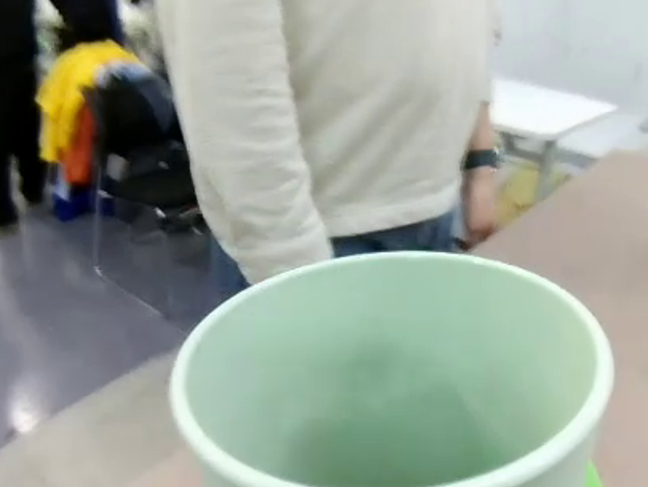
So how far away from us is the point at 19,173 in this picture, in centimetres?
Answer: Around 261.7 centimetres.
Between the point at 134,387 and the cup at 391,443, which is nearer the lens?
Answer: Closer: the cup at 391,443
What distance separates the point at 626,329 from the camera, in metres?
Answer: Depth: 0.448 metres.
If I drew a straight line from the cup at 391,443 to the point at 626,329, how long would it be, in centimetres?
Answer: Roughly 39.2 centimetres in a straight line.
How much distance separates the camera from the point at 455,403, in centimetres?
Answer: I'd say 13.2 centimetres.
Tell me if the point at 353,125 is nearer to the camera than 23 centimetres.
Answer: no
